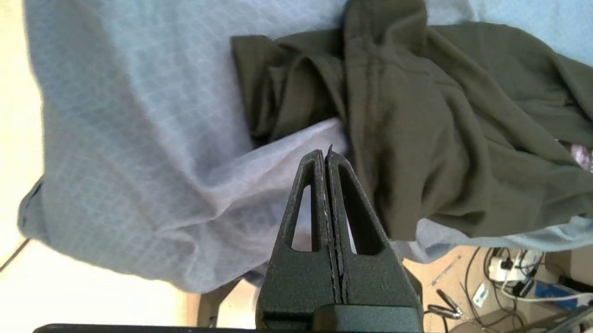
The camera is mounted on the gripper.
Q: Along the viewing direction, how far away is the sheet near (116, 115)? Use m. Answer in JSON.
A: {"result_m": 0.171}
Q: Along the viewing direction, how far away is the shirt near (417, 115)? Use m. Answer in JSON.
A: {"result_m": 0.197}
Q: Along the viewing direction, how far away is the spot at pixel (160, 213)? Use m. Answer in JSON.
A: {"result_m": 0.170}
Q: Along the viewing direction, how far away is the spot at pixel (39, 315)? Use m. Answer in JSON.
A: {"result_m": 0.630}
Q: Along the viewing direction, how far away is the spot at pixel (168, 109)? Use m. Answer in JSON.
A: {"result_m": 0.167}
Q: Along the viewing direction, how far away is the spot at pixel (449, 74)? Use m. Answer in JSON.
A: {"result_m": 0.241}
